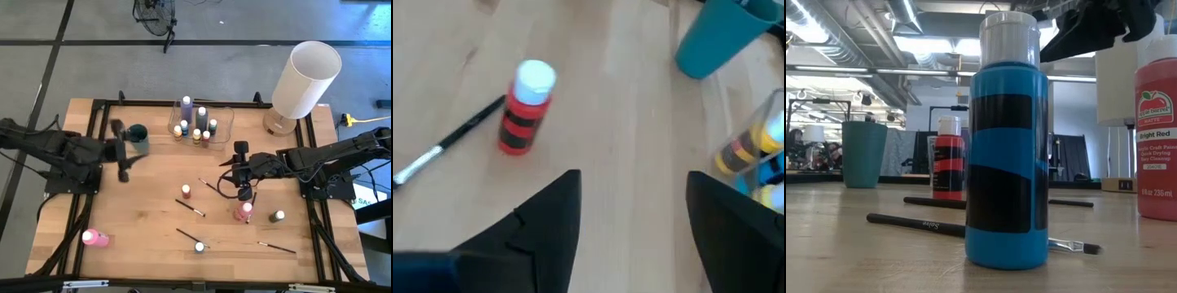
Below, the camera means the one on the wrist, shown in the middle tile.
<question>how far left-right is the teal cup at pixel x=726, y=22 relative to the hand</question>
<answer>12.6 cm right</answer>
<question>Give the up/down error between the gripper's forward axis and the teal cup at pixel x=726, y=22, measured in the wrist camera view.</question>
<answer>3.5 cm up</answer>
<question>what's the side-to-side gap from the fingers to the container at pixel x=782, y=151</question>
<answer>16.8 cm right</answer>
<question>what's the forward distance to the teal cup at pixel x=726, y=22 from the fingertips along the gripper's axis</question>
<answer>30.4 cm</answer>
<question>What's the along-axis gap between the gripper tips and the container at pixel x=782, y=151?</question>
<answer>21.1 cm</answer>
